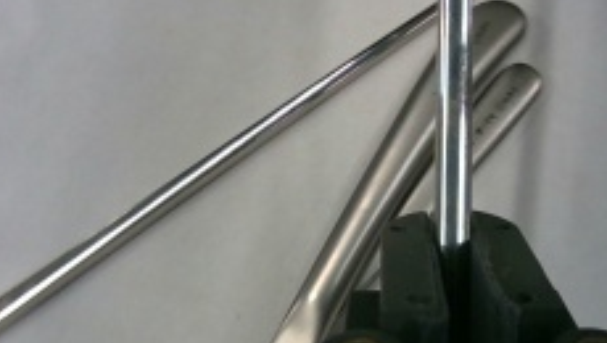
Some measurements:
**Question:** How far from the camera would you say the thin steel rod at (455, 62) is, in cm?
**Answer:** Approx. 9.5 cm

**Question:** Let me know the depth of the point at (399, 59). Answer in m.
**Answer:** Approx. 0.174 m

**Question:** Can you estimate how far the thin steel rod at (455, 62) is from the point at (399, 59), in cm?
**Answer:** Approx. 8.1 cm

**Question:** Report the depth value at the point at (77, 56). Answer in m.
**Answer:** Approx. 0.195 m

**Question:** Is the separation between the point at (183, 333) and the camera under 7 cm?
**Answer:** Nope

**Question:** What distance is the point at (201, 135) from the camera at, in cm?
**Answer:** Approx. 17.9 cm

